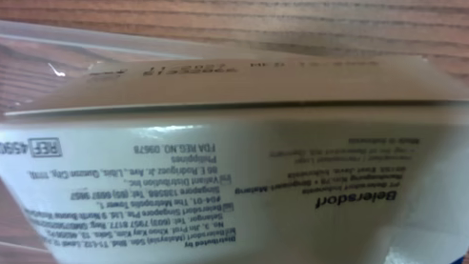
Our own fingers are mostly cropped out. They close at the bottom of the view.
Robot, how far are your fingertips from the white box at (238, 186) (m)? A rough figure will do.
0.05m
